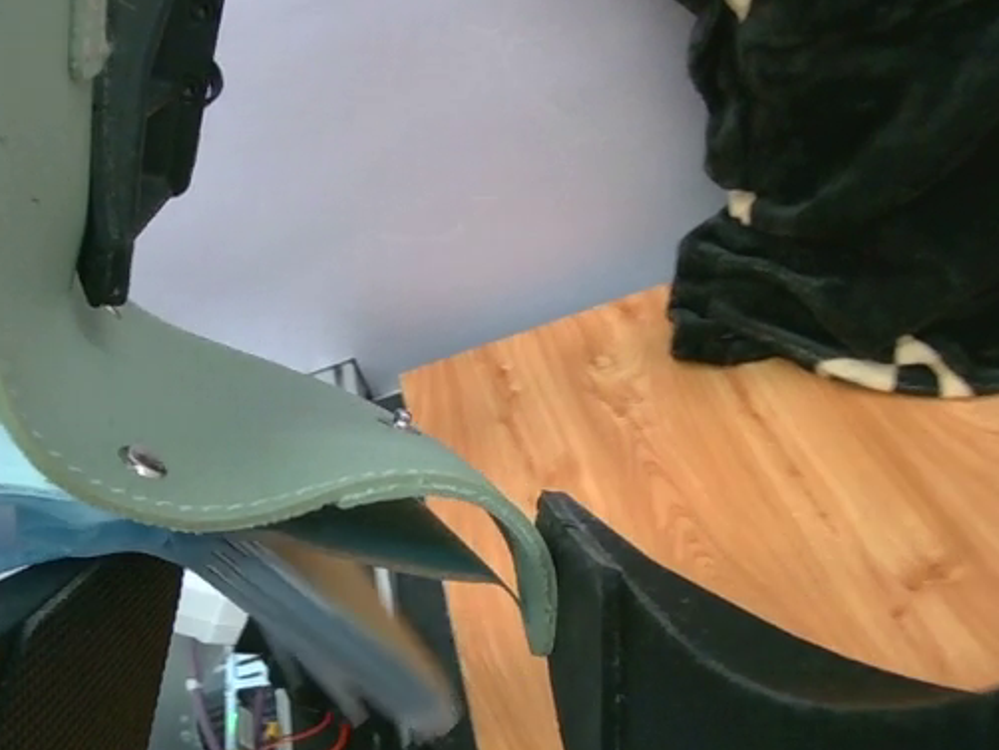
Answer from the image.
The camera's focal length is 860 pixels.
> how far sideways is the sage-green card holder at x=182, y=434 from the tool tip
Around 2.2 cm left.
